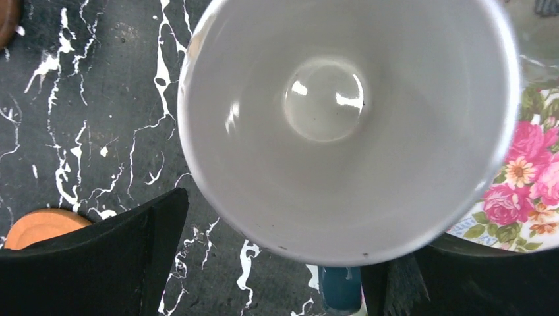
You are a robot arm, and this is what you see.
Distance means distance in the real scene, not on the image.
**Question:** From pixel (270, 254), how far is pixel (433, 151)? Roughly is fine. Reply in plain English.
**Answer:** Straight-line distance, pixel (270, 254) to pixel (433, 151): 15 cm.

**Question:** What's the camera's distance to pixel (476, 120)? Roughly is fine. Reply in plain English.
**Answer:** In camera coordinates, pixel (476, 120) has a depth of 7 cm.

**Question:** Looking at this photo, what's the depth of pixel (86, 146)? Roughly is fine. Reply in plain English.
**Answer:** The distance between the lens and pixel (86, 146) is 20 cm.

